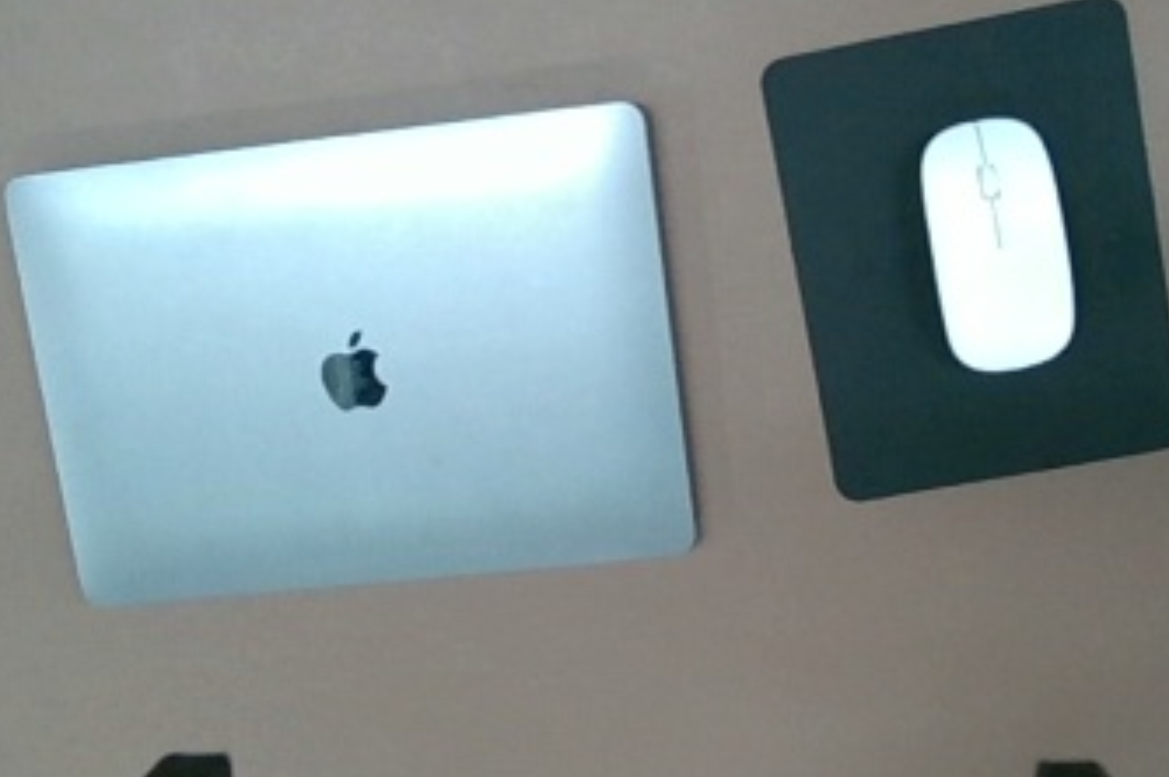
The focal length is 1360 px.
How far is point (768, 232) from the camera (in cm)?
62.6
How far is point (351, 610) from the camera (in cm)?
66.5
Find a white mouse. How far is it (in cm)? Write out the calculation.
Pixel: (981, 173)
Edge pixels: (977, 119), (1019, 367)
Apparent span = √((1019 − 977)² + (367 − 119)²) = 252 px
True span ≈ 11.1 cm
Distance from the camera = focal length × true span / apparent span = 1360 × 11.1 / 252 = 59.9 cm
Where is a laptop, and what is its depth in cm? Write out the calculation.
Pixel: (351, 358)
Edge pixels: (45, 401), (670, 325)
Apparent span = √((670 − 45)² + (401 − 325)²) = 630 px
True span ≈ 30.6 cm
Distance from the camera = focal length × true span / apparent span = 1360 × 30.6 / 630 = 66.1 cm
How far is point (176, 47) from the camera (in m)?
0.629
